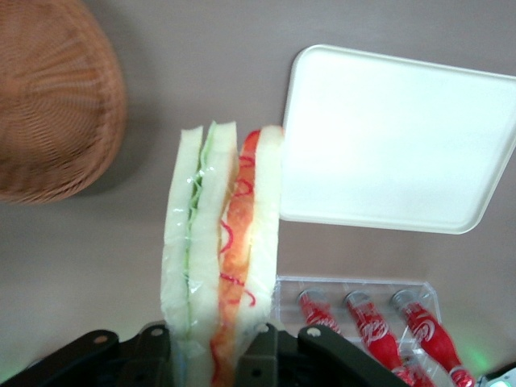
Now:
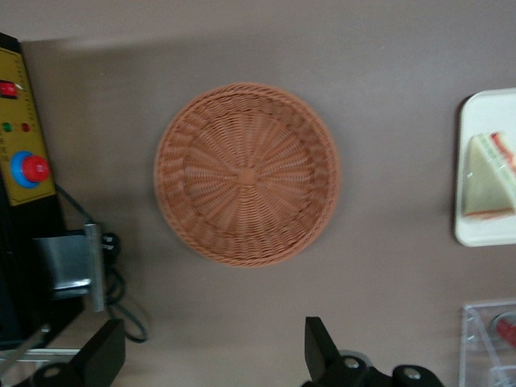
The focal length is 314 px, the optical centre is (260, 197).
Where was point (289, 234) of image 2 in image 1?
[69, 172]
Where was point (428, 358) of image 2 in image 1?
hidden
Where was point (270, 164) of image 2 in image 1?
[48, 80]
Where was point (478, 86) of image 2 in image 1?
[319, 40]
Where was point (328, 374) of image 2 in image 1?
on the gripper
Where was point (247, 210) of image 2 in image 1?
[20, 134]
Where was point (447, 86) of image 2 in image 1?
[284, 30]
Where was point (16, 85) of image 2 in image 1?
out of view
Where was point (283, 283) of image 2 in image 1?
[74, 227]
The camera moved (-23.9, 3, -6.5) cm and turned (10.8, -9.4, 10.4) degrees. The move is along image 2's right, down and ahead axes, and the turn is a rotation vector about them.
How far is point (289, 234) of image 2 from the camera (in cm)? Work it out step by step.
Match in image 1: (69, 172)
Lens distortion: small
Without the rotation = (69, 172) rotated by (-10.8, 9.4, -10.4) degrees = (136, 259)
Shift in x = 136 - 289 = -153 px
Pixels from centre = 136 - 260 = -124 px
Depth = (focal length * move right - pixels from centre * move ahead) / shift = (314 * (-23.9) - (-124) * (-6.5)) / (-153) = (-7504.6 - 806) / (-153) = -8310.6 / (-153) = 54.3 cm
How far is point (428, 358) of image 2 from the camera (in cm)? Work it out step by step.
Match in image 1: hidden, so can't triangulate
Depth ~ 61.8 cm
